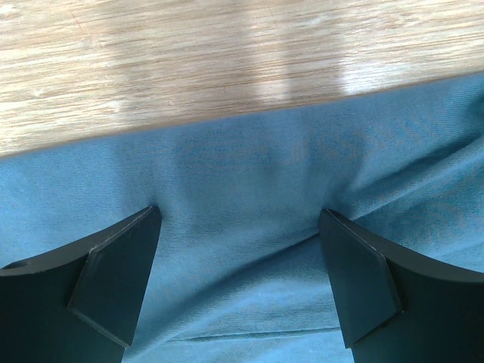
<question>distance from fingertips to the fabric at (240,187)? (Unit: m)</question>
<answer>0.015 m</answer>
